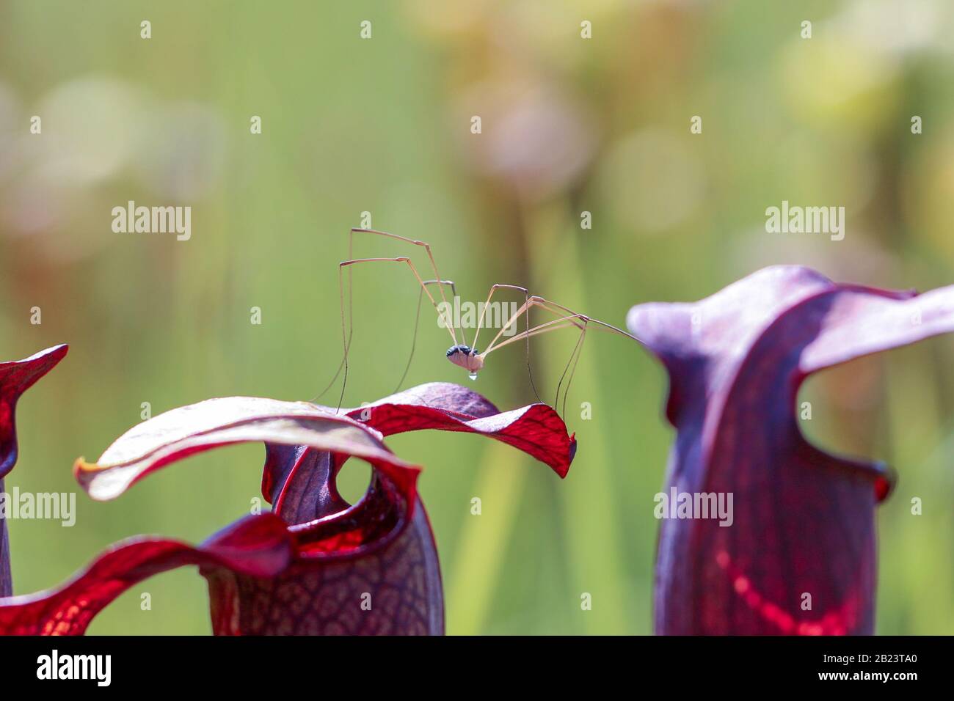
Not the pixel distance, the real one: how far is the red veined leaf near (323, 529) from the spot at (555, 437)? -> 1.4 inches
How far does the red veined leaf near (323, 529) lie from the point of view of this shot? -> 7.3 inches
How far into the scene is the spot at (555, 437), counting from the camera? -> 6.9 inches
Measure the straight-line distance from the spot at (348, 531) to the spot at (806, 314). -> 2.8 inches
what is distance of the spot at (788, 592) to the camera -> 6.7 inches
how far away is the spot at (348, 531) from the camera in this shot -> 7.3 inches
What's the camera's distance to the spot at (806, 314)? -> 6.7 inches
